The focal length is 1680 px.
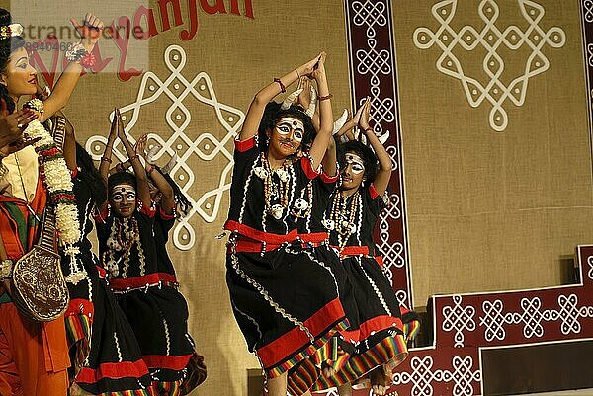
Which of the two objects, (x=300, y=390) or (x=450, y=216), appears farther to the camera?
(x=450, y=216)

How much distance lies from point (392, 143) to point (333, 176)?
2.45 meters

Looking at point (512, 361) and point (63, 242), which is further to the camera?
point (512, 361)

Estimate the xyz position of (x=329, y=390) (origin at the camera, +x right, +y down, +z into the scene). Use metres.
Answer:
(0.19, 1.11, 9.74)

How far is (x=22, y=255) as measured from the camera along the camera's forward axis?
15.6ft

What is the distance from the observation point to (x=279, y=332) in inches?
283

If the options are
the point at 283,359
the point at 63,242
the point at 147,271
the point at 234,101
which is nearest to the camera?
the point at 63,242

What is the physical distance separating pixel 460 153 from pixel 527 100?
2.13 ft

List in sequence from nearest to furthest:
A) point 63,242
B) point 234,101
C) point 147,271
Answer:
1. point 63,242
2. point 147,271
3. point 234,101

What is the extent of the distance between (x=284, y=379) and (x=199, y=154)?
293 centimetres

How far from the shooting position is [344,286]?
800 centimetres

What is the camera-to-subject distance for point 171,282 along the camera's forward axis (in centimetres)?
868

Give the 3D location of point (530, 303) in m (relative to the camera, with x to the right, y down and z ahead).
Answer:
(1.45, 0.66, 10.43)

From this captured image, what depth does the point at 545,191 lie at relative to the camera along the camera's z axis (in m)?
11.0

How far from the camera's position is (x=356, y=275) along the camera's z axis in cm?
851

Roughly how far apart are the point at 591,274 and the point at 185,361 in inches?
129

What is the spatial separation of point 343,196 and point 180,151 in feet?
4.99

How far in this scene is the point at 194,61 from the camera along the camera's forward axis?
9.99m

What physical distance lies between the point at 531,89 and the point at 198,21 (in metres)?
2.36

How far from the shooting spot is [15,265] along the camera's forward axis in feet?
15.3

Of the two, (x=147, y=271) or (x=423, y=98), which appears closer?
(x=147, y=271)

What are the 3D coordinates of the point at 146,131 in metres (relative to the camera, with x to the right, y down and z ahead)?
(-0.86, -0.38, 9.72)

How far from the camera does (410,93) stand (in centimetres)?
1063
